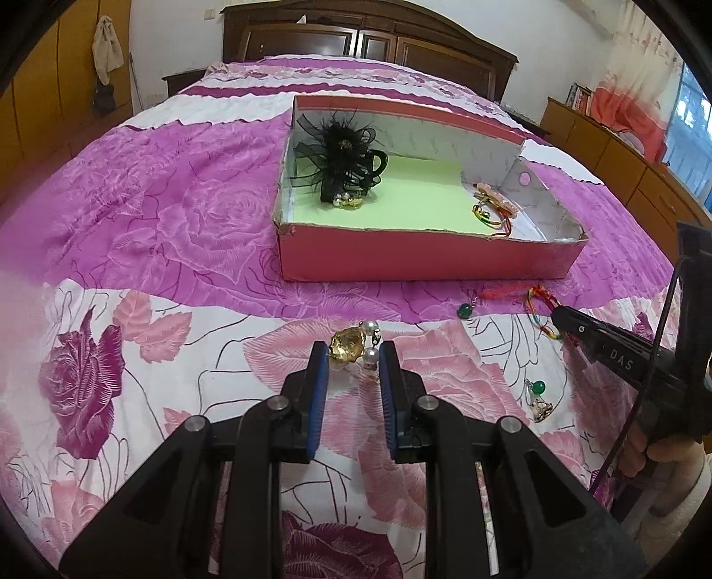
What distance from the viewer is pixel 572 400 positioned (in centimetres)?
13.3

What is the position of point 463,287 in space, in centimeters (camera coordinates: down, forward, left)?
(0.3, 19.0, -8.2)

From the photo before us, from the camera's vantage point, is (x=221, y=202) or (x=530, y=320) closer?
(x=530, y=320)

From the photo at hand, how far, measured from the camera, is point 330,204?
0.767 ft

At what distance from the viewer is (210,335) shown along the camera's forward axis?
0.135 metres

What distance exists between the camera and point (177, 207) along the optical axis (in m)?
0.200

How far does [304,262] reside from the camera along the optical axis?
16.1 centimetres

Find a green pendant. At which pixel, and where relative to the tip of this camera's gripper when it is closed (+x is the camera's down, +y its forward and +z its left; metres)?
(465, 311), offset (-0.017, 0.042, -0.077)

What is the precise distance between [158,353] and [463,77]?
205.8 centimetres

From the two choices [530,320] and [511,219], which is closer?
[530,320]

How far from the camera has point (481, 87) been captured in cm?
136.8

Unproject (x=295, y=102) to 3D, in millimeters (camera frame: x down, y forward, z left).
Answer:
(-169, 210, 52)

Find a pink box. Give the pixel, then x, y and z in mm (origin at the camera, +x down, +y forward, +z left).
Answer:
(418, 258), at (-16, 166, -42)

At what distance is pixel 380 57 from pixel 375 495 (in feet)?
6.277

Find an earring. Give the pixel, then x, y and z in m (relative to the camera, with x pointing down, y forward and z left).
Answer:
(537, 401), at (0.075, 0.134, -0.120)

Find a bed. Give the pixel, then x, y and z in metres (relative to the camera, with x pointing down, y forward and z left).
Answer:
(147, 192), at (-0.086, 0.193, 0.192)

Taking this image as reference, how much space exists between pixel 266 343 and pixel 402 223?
152 millimetres

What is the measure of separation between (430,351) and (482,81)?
2053 mm

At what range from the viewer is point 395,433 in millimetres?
69

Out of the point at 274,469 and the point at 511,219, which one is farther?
the point at 511,219

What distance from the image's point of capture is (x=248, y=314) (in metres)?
0.150
